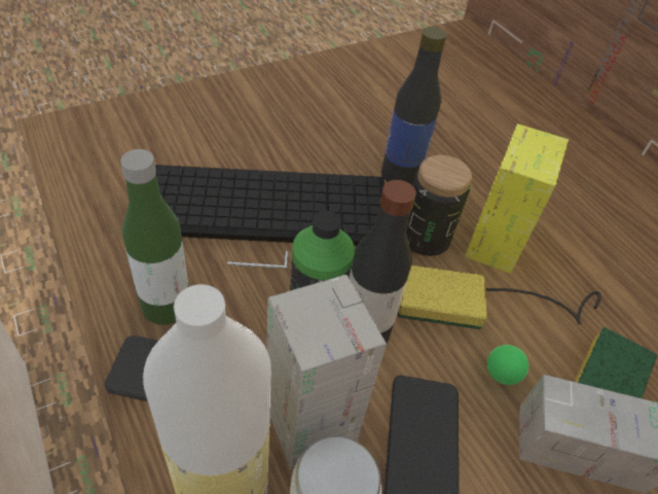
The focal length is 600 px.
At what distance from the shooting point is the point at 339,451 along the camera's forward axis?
1.650ft

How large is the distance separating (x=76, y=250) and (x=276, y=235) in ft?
0.856

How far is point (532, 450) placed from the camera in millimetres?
615

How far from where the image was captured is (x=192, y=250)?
2.557 feet

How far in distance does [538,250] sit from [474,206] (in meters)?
0.109

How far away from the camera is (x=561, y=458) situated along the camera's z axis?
61.3 centimetres

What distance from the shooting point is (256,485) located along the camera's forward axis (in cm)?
50.4

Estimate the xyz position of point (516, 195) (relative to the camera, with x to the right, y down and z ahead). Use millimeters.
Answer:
(218, -61, 713)

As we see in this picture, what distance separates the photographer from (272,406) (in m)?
0.606

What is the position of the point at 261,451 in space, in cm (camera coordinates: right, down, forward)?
(-5.3, 15.9, 46.4)

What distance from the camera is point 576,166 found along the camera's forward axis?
3.154 feet

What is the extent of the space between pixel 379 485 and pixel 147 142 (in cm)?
64.0

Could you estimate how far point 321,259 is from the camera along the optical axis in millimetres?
645

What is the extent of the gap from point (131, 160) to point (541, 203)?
45.9cm

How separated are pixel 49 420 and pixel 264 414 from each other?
106.4 cm

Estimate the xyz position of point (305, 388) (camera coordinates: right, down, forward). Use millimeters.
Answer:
(-19, 113, 479)

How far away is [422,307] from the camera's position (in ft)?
2.365

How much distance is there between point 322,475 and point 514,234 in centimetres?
40.8

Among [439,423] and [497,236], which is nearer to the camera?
[439,423]
